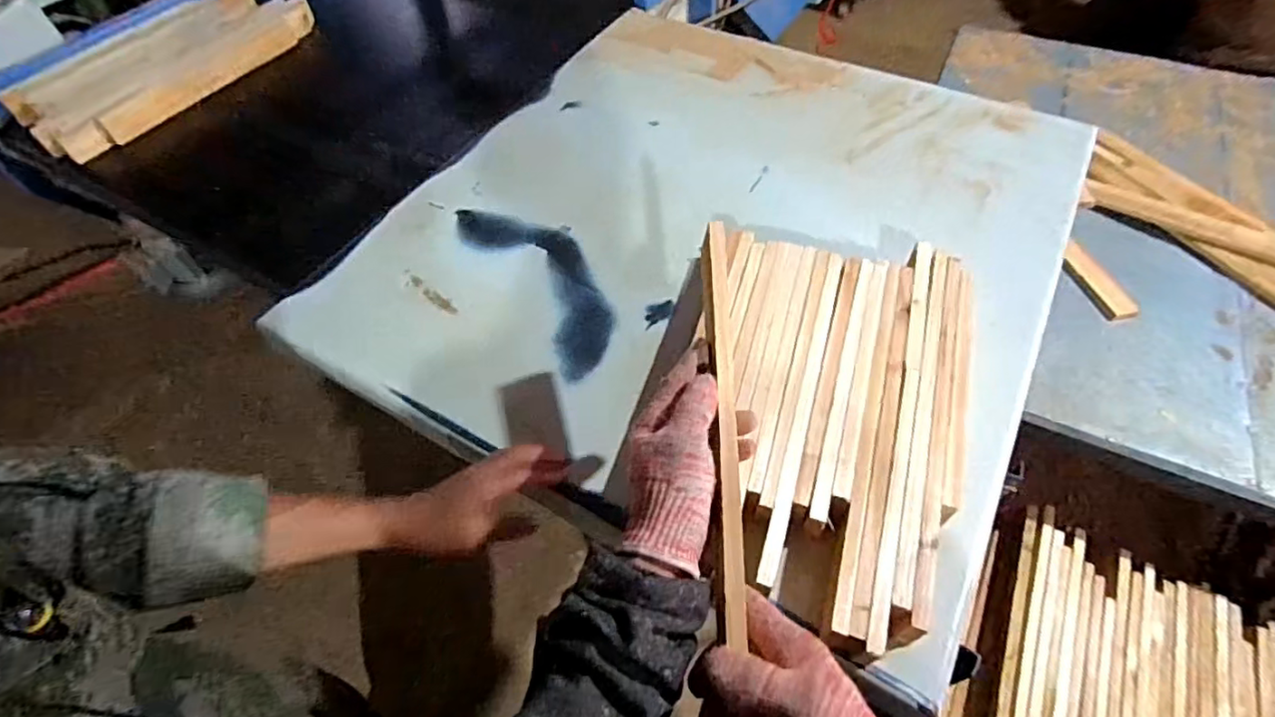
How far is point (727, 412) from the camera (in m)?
0.45
